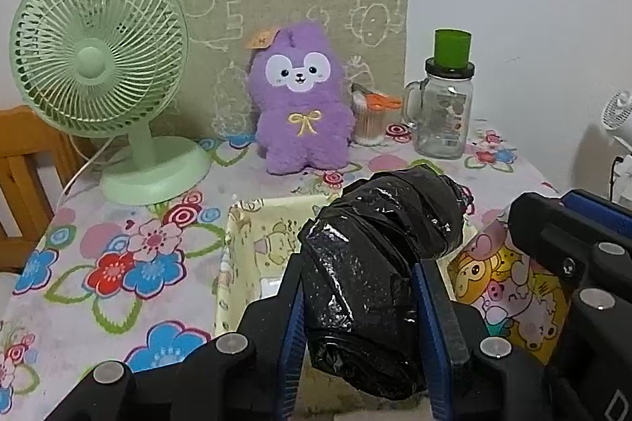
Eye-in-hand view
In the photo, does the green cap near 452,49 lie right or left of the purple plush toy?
Right.
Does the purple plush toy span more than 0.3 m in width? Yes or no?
No.
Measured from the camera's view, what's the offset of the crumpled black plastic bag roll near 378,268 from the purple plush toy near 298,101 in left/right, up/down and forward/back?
Right by 0.086 m, down by 0.108 m, back by 0.437 m.
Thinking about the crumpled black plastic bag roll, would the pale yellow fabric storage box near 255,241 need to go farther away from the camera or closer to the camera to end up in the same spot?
Closer.
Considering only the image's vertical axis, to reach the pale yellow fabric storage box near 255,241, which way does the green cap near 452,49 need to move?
Down.
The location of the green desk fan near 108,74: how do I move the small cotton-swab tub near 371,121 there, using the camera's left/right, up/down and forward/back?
Left by 0.280 m, up by 0.031 m, back by 0.256 m.
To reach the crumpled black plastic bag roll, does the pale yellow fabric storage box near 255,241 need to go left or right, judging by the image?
Right.
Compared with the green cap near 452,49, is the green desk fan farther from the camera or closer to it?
Closer.
